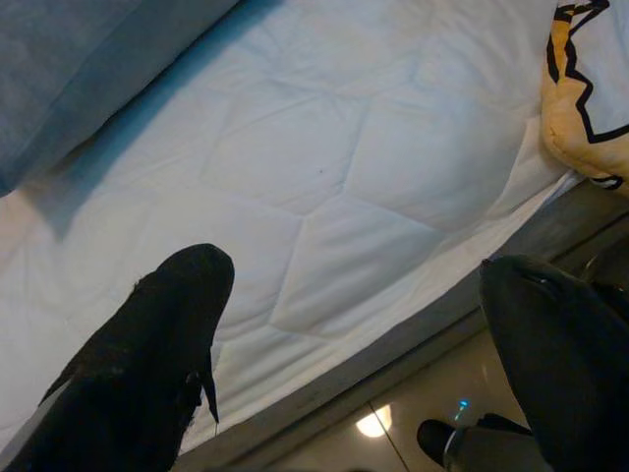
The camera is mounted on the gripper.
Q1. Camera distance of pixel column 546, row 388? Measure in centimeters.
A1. 7

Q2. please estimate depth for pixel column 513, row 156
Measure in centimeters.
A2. 29

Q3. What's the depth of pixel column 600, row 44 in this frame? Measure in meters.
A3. 0.27

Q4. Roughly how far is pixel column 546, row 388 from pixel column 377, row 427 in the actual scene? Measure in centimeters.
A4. 79

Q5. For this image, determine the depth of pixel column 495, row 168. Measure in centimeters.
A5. 30

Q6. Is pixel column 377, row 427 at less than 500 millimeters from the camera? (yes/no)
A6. No

